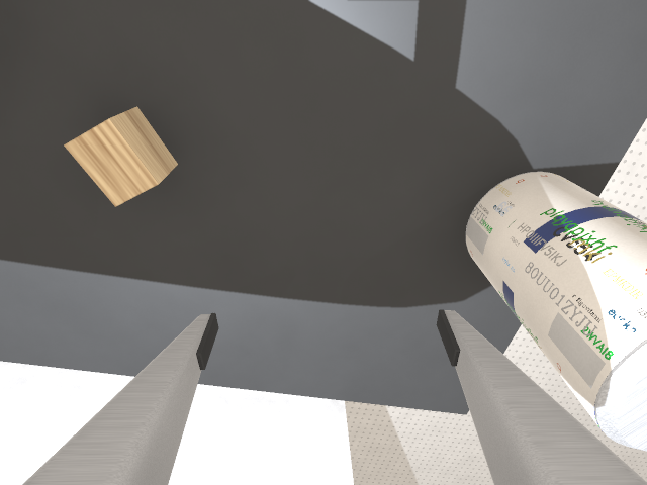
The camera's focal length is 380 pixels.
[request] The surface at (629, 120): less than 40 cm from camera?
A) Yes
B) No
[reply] A)
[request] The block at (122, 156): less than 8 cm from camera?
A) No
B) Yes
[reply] A)
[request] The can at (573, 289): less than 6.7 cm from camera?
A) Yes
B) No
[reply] B)
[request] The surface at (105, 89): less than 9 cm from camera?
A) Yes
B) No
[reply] B)
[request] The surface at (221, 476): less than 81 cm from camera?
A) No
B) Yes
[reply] B)
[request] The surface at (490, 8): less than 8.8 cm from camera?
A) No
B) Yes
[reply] A)
